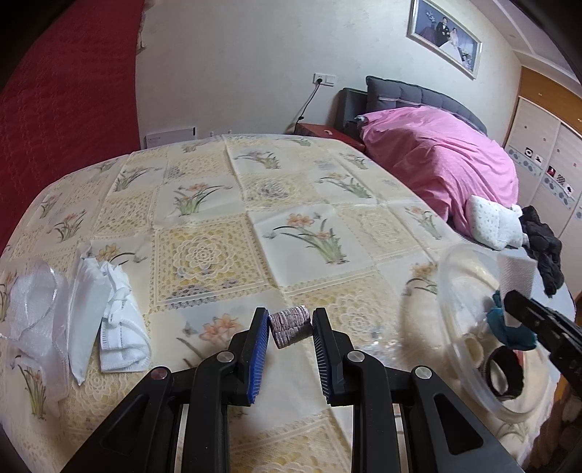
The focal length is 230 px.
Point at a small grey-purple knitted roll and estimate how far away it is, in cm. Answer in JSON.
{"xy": [291, 325], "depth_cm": 11.3}
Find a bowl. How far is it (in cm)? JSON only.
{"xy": [447, 276], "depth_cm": 22.2}
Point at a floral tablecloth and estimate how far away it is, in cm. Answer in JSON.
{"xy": [203, 255], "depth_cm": 19.2}
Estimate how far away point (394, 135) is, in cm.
103.2
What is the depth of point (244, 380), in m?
0.071
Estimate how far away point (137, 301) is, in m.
0.148
